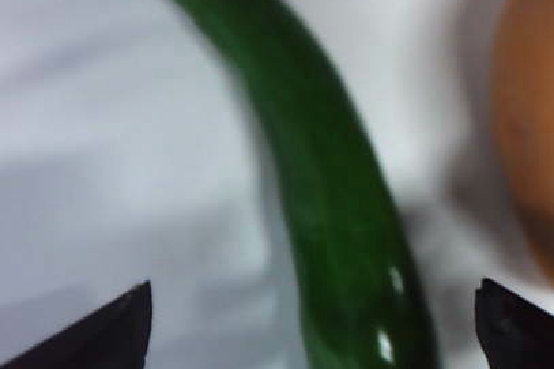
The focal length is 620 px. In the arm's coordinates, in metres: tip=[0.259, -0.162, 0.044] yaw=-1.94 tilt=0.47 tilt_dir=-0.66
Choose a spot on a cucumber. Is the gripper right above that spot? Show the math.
Cucumber: pixel (332, 245)
Where the gripper would land: (314, 302)
Offset right in the picture ≈ 0.003 m
Offset up in the picture ≈ 0.012 m
Picture right, in the arm's axes = (cos(yaw), sin(yaw)) = (cos(-1.94), sin(-1.94)) = (-0.361, -0.933)
Picture up, in the arm's axes = (-sin(yaw), cos(yaw)) = (0.933, -0.361)
Move = offset right · picture right + offset up · picture up = 0.003 · (-0.361, -0.933) + 0.012 · (0.933, -0.361) = (0.010, -0.007) m
New position = tip + move = (0.259, -0.162) + (0.010, -0.007) = (0.269, -0.169) m
Distance to move = √(0.010² + (-0.007)²) = 0.012 m
Lined up (within 0.02 m)? 0.012 < 0.02, so yes
